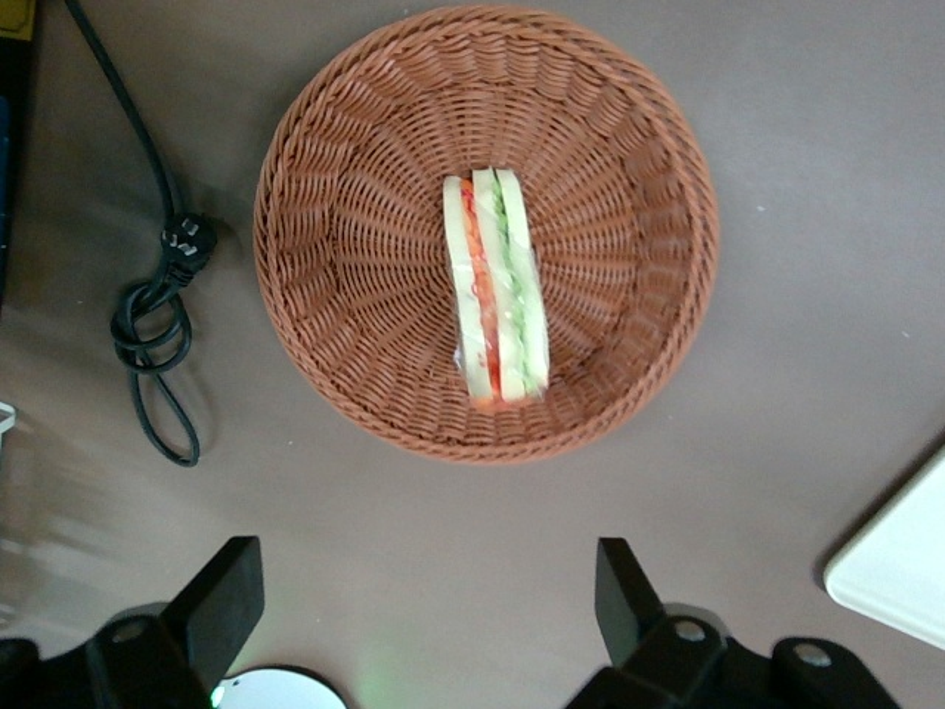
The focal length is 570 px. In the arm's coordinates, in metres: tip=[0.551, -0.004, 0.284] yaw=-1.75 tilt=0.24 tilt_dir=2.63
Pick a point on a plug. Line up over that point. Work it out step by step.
Plug: at (188, 242)
Spot straight below the gripper: (477, 335)
Gap right in the picture: about -0.207 m
Gap up in the picture: about 0.037 m
Picture right, in the arm's axes = (cos(yaw), sin(yaw)) = (cos(-1.75), sin(-1.75)) = (-0.178, -0.984)
Picture up, in the arm's axes = (-sin(yaw), cos(yaw)) = (0.984, -0.178)
Move = gap right * picture right + gap up * picture up = -0.207 * (-0.178, -0.984) + 0.037 * (0.984, -0.178) = (0.073, 0.197) m
Goal = tip + move = (0.551, -0.004) + (0.073, 0.197) = (0.624, 0.193) m
Distance to move = sqrt(0.073^2 + 0.197^2) = 0.210 m
Lined up before moving (within 0.02 m)? 0.210 >= 0.02, so no
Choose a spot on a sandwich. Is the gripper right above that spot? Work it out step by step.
Sandwich: at (493, 290)
Spot straight below the gripper: (477, 335)
Gap right in the picture: about 0.008 m
Gap up in the picture: about 0.022 m
Picture right, in the arm's axes = (cos(yaw), sin(yaw)) = (cos(-1.75), sin(-1.75)) = (-0.178, -0.984)
Picture up, in the arm's axes = (-sin(yaw), cos(yaw)) = (0.984, -0.178)
Move = gap right * picture right + gap up * picture up = 0.008 * (-0.178, -0.984) + 0.022 * (0.984, -0.178) = (0.020, -0.012) m
Goal = tip + move = (0.551, -0.004) + (0.020, -0.012) = (0.571, -0.016) m
Distance to move = sqrt(0.020^2 + (-0.012)^2) = 0.023 m
Lined up (within 0.02 m)? 0.023 >= 0.02, so no
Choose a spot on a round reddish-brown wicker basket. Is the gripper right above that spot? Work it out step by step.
Round reddish-brown wicker basket: at (318, 148)
Spot straight below the gripper: (477, 335)
Gap right in the picture: about -0.106 m
Gap up in the picture: about 0.098 m
Picture right, in the arm's axes = (cos(yaw), sin(yaw)) = (cos(-1.75), sin(-1.75)) = (-0.178, -0.984)
Picture up, in the arm's axes = (-sin(yaw), cos(yaw)) = (0.984, -0.178)
Move = gap right * picture right + gap up * picture up = -0.106 * (-0.178, -0.984) + 0.098 * (0.984, -0.178) = (0.115, 0.087) m
Goal = tip + move = (0.551, -0.004) + (0.115, 0.087) = (0.666, 0.083) m
Distance to move = sqrt(0.115^2 + 0.087^2) = 0.144 m
Lined up (within 0.02 m)? 0.144 >= 0.02, so no
